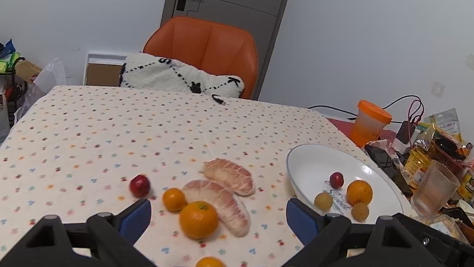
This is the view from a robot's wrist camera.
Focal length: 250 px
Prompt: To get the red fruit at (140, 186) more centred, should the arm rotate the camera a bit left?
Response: Yes.

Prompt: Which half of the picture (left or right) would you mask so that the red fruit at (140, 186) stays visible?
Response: Right.

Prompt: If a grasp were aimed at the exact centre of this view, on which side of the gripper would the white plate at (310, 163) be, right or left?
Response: Right.

